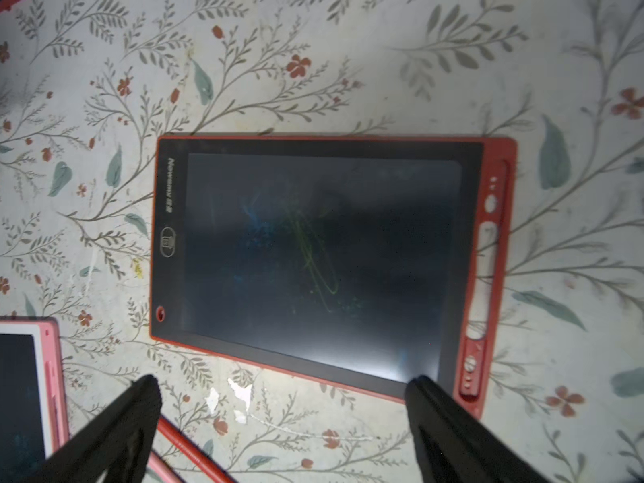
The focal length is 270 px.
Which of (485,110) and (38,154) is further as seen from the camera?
(38,154)

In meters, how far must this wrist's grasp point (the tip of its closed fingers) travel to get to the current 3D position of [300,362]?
0.088

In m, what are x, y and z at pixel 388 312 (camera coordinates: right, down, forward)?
(0.038, 0.039, 0.169)

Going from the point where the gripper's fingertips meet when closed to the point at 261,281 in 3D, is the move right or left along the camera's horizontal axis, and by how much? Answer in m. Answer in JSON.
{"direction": "left", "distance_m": 0.030}

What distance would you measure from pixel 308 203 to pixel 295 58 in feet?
0.282

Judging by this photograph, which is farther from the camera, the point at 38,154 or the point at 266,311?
the point at 38,154

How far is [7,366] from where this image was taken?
0.720ft

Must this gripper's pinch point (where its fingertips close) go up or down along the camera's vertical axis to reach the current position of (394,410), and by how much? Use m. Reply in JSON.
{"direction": "down", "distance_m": 0.047}

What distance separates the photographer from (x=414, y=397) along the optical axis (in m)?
0.097

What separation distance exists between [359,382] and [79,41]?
0.320 m

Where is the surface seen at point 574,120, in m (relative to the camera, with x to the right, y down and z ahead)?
(0.125, -0.057, 0.153)

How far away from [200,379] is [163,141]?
0.546 ft

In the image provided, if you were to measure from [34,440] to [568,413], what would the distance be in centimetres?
40.6

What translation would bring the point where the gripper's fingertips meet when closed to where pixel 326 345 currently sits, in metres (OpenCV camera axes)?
(0.013, 0.013, 0.081)

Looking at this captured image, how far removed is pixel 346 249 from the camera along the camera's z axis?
0.170 meters

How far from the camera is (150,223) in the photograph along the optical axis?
19.3cm

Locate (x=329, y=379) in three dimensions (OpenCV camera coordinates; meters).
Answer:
(0.003, 0.082, 0.177)

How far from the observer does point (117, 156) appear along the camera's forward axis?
194mm

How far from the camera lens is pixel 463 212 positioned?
0.160 meters

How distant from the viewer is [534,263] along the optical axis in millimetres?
159

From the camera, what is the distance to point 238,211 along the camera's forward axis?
179 mm

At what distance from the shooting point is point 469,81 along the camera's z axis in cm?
15.8

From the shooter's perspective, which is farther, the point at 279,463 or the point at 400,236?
the point at 279,463

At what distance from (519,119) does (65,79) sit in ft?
1.067

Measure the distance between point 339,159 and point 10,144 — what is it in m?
0.297
